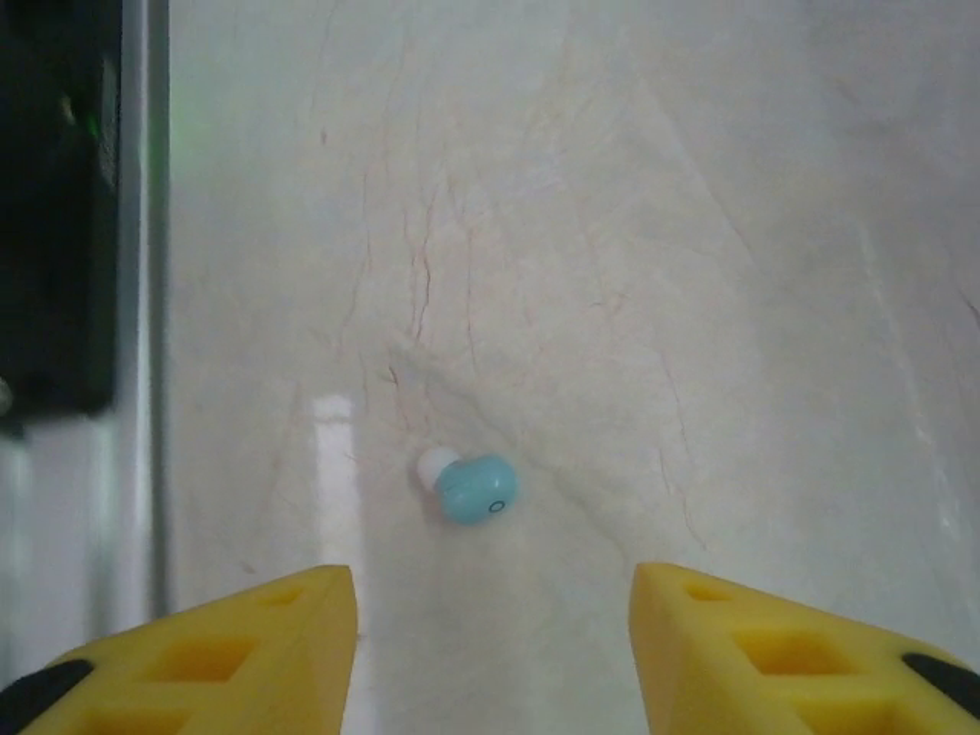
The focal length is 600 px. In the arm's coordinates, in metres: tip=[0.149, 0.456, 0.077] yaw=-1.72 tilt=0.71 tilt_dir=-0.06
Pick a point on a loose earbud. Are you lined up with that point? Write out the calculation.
Loose earbud: pixel (476, 487)
Spot straight below the gripper: (510, 566)
Error right in the picture: about -0.008 m
Error up in the picture: about 0.020 m
Picture right, in the arm's axes = (cos(yaw), sin(yaw)) = (cos(-1.72), sin(-1.72)) = (-0.149, -0.989)
Picture up, in the arm's axes = (-sin(yaw), cos(yaw)) = (0.989, -0.149)
Move = error right * picture right + error up * picture up = -0.008 * (-0.149, -0.989) + 0.020 * (0.989, -0.149) = (0.021, 0.005) m
Goal = tip + move = (0.149, 0.456) + (0.021, 0.005) = (0.170, 0.461) m
Length of the move = sqrt(0.021^2 + 0.005^2) = 0.022 m
Lined up (within 0.02 m)? 0.022 >= 0.02, so no
